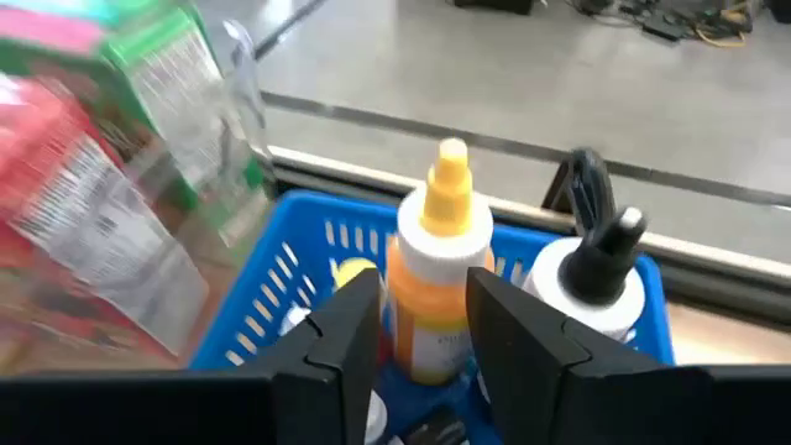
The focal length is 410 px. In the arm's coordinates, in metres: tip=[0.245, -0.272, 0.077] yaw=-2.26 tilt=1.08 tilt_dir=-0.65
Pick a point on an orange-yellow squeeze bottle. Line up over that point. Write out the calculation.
Orange-yellow squeeze bottle: pixel (438, 246)
Spot straight below the gripper: (431, 332)
Offset right in the picture ≈ 0.002 m
Offset up in the picture ≈ 0.010 m
Picture right, in the arm's axes = (cos(yaw), sin(yaw)) = (cos(-2.26), sin(-2.26)) = (-0.636, -0.772)
Picture up, in the arm's axes = (-sin(yaw), cos(yaw)) = (0.772, -0.636)
Move = offset right · picture right + offset up · picture up = 0.002 · (-0.636, -0.772) + 0.010 · (0.772, -0.636) = (0.006, -0.008) m
Goal = tip + move = (0.245, -0.272) + (0.006, -0.008) = (0.251, -0.280) m
Length of the move = √(0.006² + (-0.008)²) = 0.010 m
Already lined up (within 0.02 m)? 0.010 < 0.02, so yes
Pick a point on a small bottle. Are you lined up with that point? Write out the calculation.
Small bottle: pixel (583, 278)
Spot straight below the gripper: (431, 332)
Offset right in the picture ≈ 0.039 m
Offset up in the picture ≈ 0.000 m
Picture right, in the arm's axes = (cos(yaw), sin(yaw)) = (cos(-2.26), sin(-2.26)) = (-0.636, -0.772)
Picture up, in the arm's axes = (-sin(yaw), cos(yaw)) = (0.772, -0.636)
Move = offset right · picture right + offset up · picture up = 0.039 · (-0.636, -0.772) + 0.000 · (0.772, -0.636) = (-0.025, -0.030) m
Goal = tip + move = (0.245, -0.272) + (-0.025, -0.030) = (0.220, -0.302) m
Length of the move = √((-0.025)² + (-0.030)²) = 0.039 m
Lined up (within 0.02 m)? 0.039 ≥ 0.02, so no
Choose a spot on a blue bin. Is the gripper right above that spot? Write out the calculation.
Blue bin: pixel (328, 229)
Spot straight below the gripper: (431, 332)
Offset right in the picture ≈ -0.045 m
Offset up in the picture ≈ 0.068 m
Picture right, in the arm's axes = (cos(yaw), sin(yaw)) = (cos(-2.26), sin(-2.26)) = (-0.636, -0.772)
Picture up, in the arm's axes = (-sin(yaw), cos(yaw)) = (0.772, -0.636)
Move = offset right · picture right + offset up · picture up = -0.045 · (-0.636, -0.772) + 0.068 · (0.772, -0.636) = (0.081, -0.009) m
Goal = tip + move = (0.245, -0.272) + (0.081, -0.009) = (0.326, -0.281) m
Length of the move = √(0.081² + (-0.009)²) = 0.081 m
Lined up (within 0.02 m)? 0.081 ≥ 0.02, so no
